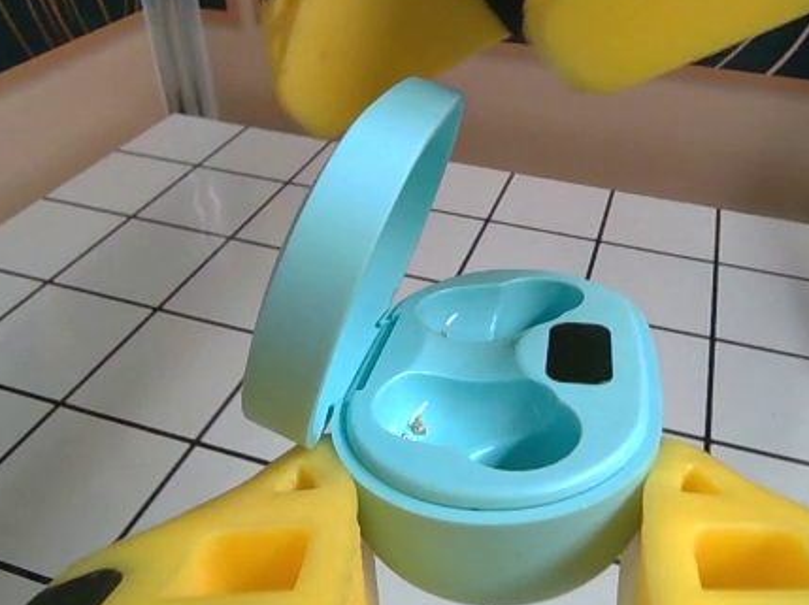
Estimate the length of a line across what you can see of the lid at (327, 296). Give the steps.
True span ≈ 4.6 cm
Opposite edges: (269, 429), (423, 81)
Span in pixels = sqrt((423 - 269)^2 + (429 - 81)^2) = 381 px
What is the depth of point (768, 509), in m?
0.07
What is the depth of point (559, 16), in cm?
9.0
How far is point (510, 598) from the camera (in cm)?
8.0
